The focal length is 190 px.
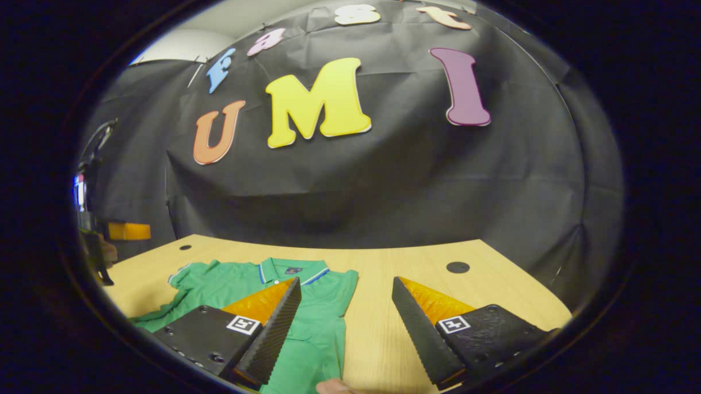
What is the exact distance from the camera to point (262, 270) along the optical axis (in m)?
0.35

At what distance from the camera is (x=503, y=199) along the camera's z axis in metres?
0.41

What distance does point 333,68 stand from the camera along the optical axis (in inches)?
17.80

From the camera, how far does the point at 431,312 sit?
0.08m

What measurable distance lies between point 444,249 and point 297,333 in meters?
0.42

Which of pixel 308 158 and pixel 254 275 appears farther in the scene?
pixel 308 158

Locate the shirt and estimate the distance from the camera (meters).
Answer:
(235, 285), 0.290 meters

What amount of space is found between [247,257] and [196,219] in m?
0.48

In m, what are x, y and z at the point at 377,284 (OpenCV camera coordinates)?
(0.054, 0.194, 0.322)

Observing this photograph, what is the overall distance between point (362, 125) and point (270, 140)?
297 millimetres

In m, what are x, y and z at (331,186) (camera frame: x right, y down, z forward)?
(-0.053, -0.033, 0.511)

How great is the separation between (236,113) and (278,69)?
255 mm

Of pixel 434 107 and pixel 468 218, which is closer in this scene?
pixel 434 107

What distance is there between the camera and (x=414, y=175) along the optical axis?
465 mm

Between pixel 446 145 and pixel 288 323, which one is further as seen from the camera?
pixel 446 145

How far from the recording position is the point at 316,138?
49.7 centimetres

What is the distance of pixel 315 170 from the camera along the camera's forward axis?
50.9 centimetres

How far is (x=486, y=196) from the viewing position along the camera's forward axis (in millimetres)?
428
